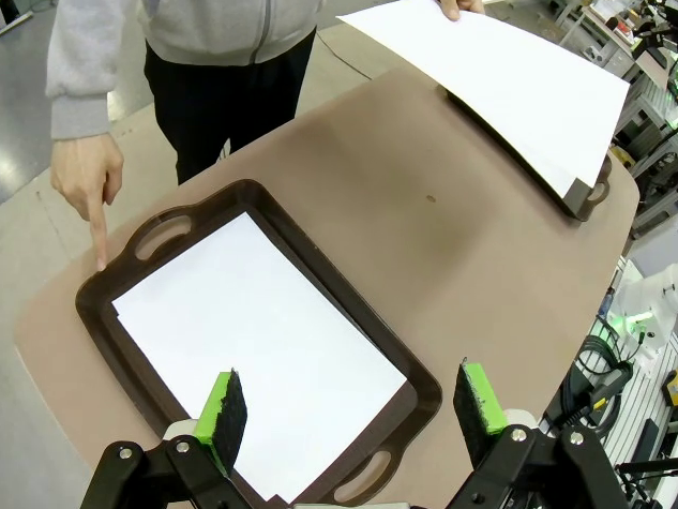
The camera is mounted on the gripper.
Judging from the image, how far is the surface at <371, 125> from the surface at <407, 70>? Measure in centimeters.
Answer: About 20 centimetres apart.
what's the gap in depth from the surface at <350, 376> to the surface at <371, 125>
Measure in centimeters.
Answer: By about 17 centimetres.
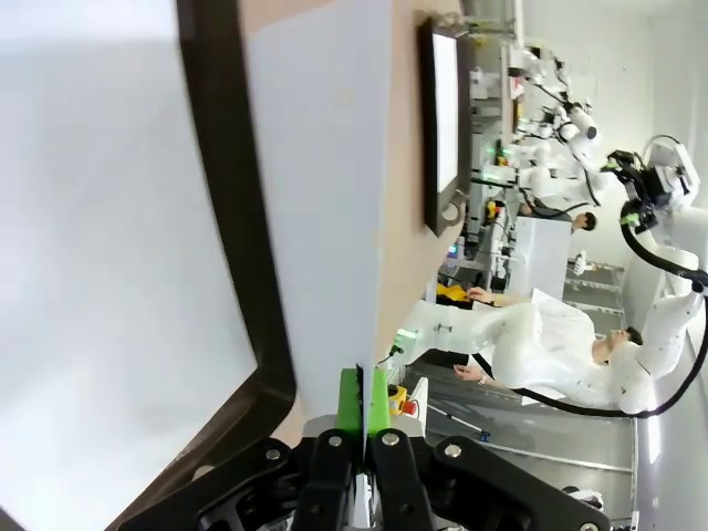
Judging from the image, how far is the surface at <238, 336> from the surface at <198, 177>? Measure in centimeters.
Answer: About 13 centimetres apart.
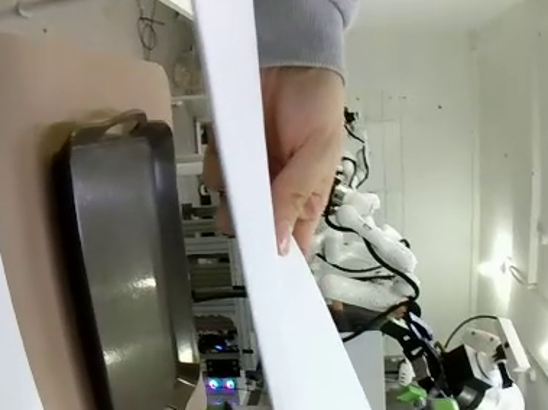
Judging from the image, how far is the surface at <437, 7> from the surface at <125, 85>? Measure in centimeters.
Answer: About 413 centimetres apart.
